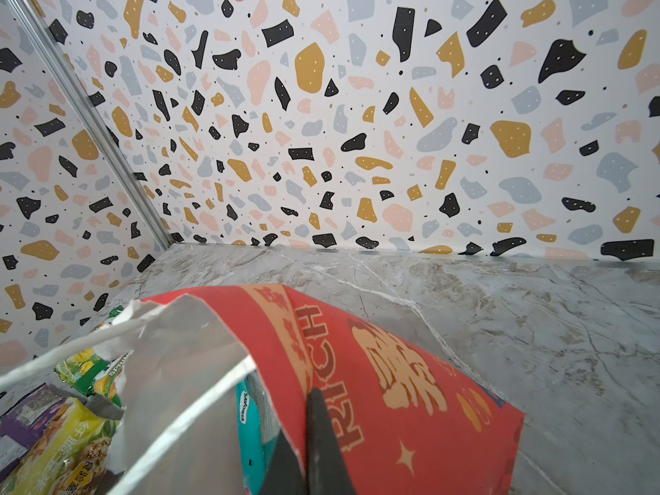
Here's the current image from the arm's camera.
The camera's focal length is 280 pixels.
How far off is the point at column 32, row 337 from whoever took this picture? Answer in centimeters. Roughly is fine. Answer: Approx. 56cm.
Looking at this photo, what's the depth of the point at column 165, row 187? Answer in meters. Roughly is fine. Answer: Approx. 0.71m.
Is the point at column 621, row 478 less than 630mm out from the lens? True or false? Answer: True.
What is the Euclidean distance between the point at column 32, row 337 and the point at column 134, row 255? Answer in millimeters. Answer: Approx. 275mm.
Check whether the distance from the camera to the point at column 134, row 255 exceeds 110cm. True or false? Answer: False.
